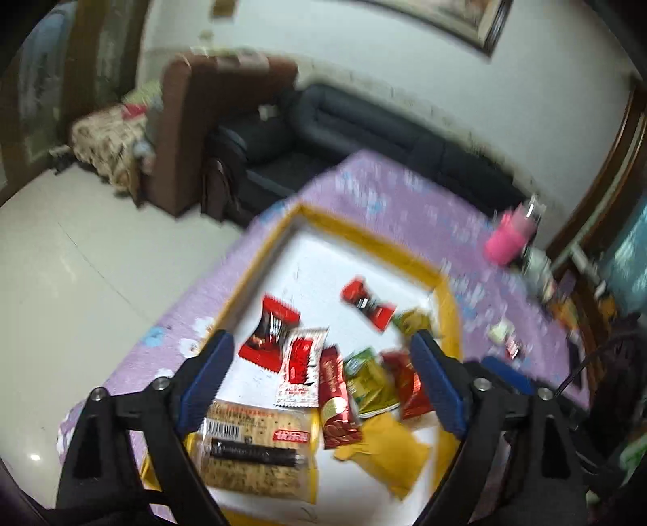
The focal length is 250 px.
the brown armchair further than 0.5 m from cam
Yes
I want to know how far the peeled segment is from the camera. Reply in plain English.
The camera can't see the peeled segment from here.
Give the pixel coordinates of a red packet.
<268, 333>
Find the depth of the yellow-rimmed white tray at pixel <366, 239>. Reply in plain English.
Looks like 0.305 m.
